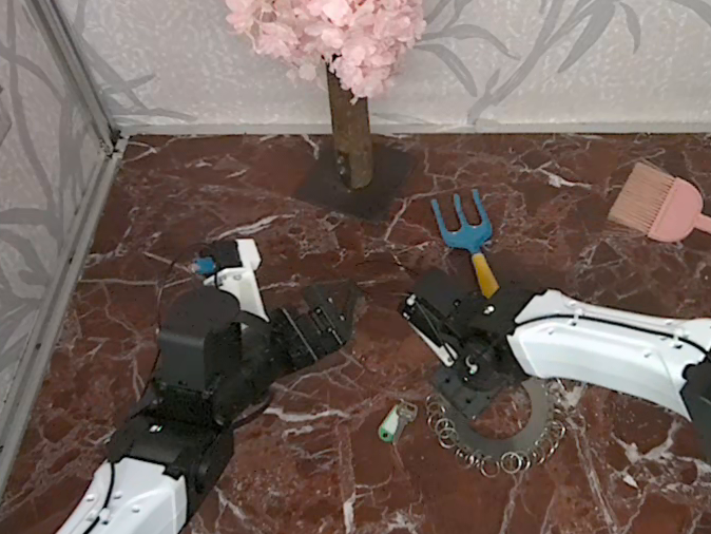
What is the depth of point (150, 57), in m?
1.161
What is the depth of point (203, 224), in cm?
113.5
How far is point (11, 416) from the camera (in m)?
0.981
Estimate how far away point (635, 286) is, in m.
1.053
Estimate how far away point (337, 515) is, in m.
0.854
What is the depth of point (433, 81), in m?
1.208
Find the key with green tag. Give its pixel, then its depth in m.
(402, 413), 0.930 m
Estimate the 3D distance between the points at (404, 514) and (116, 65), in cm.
77.2
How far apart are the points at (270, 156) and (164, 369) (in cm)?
62.2
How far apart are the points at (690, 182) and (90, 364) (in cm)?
86.7
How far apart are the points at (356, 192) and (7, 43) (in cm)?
50.0
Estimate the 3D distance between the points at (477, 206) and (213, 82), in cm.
45.4
